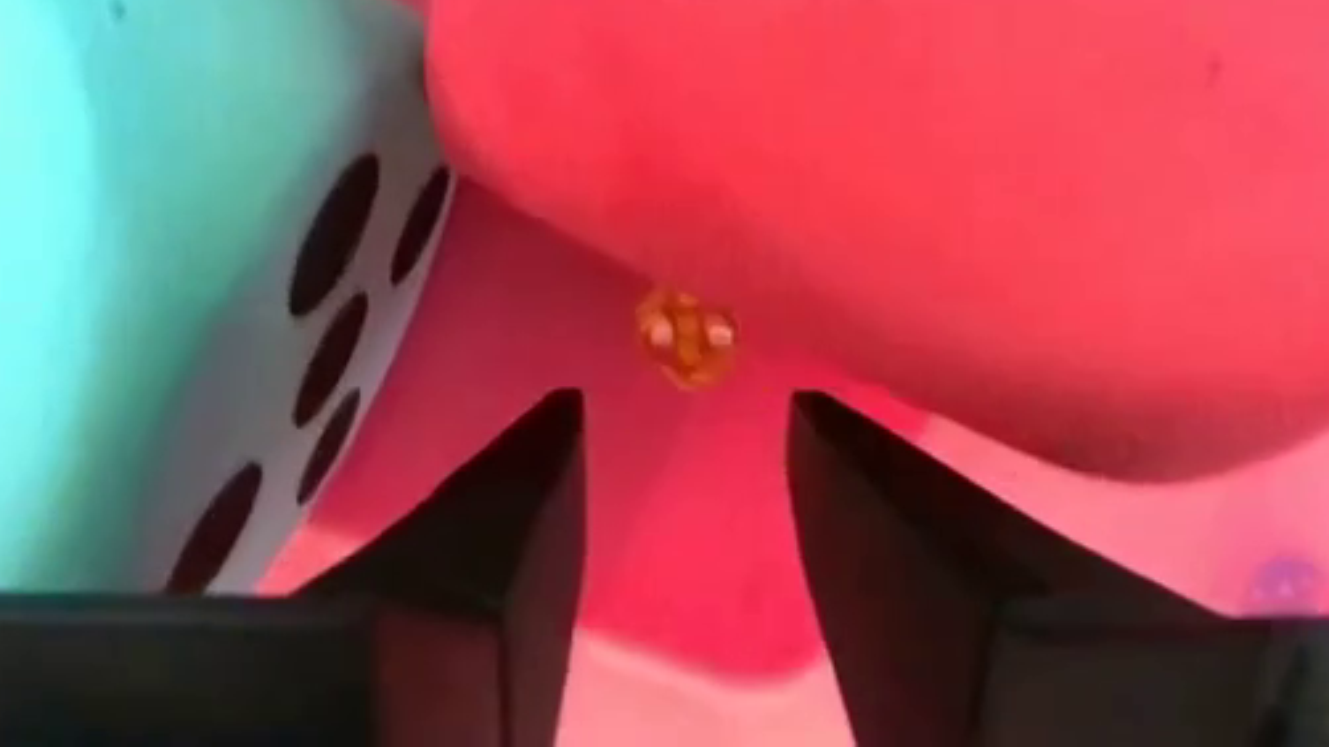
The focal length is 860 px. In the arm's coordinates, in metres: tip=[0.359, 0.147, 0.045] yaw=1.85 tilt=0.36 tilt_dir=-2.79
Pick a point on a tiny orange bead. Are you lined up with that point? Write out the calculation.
Tiny orange bead: pixel (684, 335)
Spot straight below the gripper: (671, 404)
Gap right in the picture ≈ 0.002 m
Gap up in the picture ≈ 0.011 m
Picture right, in the arm's axes = (cos(yaw), sin(yaw)) = (cos(1.85), sin(1.85)) = (-0.276, 0.961)
Picture up, in the arm's axes = (-sin(yaw), cos(yaw)) = (-0.961, -0.276)
Move = gap right · picture right + gap up · picture up = 0.002 · (-0.276, 0.961) + 0.011 · (-0.961, -0.276) = (-0.011, -0.001) m
New position = tip + move = (0.359, 0.147) + (-0.011, -0.001) = (0.348, 0.146) m
Length of the move = √((-0.011)² + (-0.001)²) = 0.011 m
Lined up (within 0.02 m)? 0.011 < 0.02, so yes
